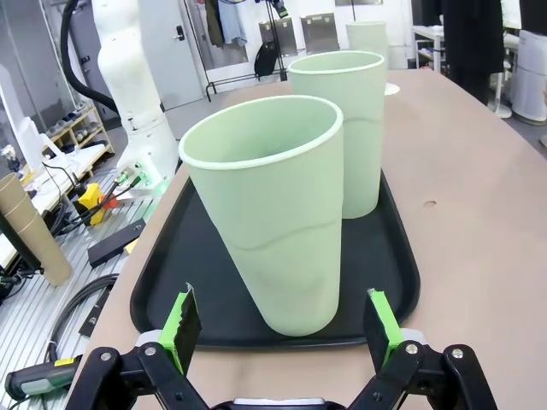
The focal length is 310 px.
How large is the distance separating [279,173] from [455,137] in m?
0.417

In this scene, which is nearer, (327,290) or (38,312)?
(327,290)

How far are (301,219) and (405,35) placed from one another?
4.225 m

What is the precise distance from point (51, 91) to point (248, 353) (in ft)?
12.471

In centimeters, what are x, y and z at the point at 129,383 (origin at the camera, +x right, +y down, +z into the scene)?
(-5.1, 5.8, 8.8)

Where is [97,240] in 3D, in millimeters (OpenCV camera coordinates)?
(-415, 58, 639)

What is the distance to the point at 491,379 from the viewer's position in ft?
0.530

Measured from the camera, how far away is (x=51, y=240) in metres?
0.518

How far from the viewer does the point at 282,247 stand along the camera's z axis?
0.511ft

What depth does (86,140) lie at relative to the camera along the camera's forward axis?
2.729 m

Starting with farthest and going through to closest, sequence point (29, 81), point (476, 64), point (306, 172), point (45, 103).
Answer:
point (45, 103), point (29, 81), point (476, 64), point (306, 172)

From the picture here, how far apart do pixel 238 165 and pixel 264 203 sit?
0.022 metres

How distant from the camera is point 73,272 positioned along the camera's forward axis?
0.570 meters

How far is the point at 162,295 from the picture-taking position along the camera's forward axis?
284 mm

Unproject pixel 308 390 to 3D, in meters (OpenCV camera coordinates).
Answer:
(0.023, 0.123, 0.194)

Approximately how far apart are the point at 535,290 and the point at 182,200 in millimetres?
413

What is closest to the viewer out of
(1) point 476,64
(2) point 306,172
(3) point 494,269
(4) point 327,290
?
(2) point 306,172

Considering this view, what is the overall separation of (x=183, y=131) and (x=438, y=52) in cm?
264.6

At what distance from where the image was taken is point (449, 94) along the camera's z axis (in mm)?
563

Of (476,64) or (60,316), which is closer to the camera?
(60,316)

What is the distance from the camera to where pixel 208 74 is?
12.262ft

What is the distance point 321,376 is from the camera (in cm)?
20.1

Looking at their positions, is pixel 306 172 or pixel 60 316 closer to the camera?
pixel 306 172
